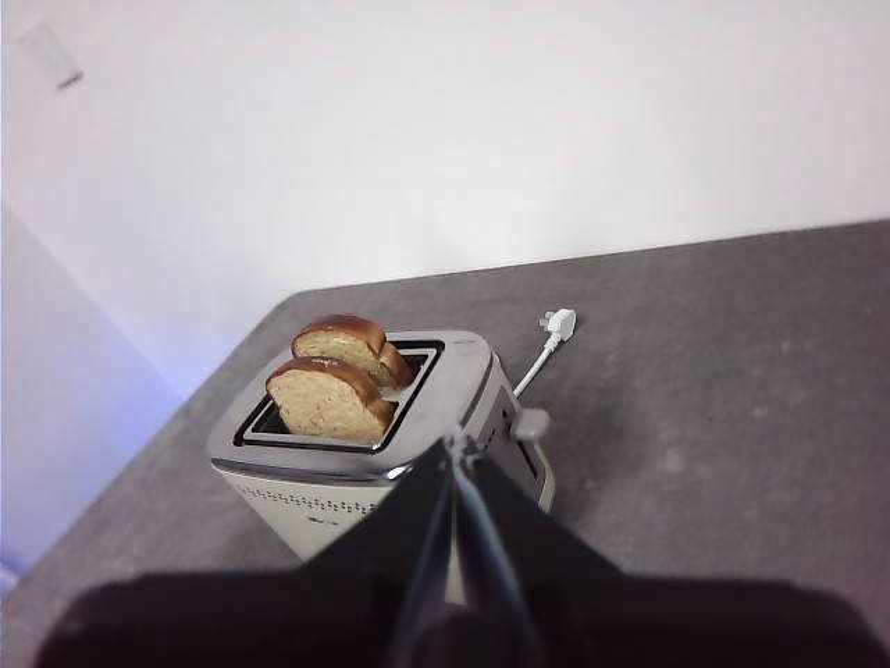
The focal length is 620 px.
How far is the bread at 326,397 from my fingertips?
14.1 inches
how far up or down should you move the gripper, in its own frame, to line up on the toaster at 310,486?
down: 7.9 inches
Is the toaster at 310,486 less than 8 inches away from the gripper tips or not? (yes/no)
no
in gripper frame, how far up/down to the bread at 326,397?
down: 5.8 inches
